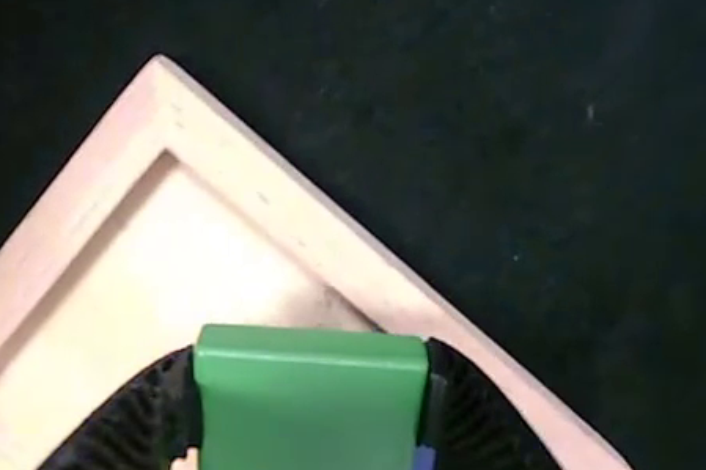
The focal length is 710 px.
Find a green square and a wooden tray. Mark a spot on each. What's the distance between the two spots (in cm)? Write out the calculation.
Green square: at (310, 411), depth ≈ 11.9 cm
Wooden tray: at (173, 227), depth ≈ 13.2 cm
Difference in the image plane ≈ 4.1 cm
Depth difference = 13.2 - 11.9 = 1.3 cm
Distance = sqrt(difference in the image plane^2 + depth difference^2) = sqrt(4.1^2 + 1.3^2) = 4.3 cm
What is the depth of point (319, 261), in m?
0.131
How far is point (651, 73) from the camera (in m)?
0.128
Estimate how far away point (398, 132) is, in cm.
13.0
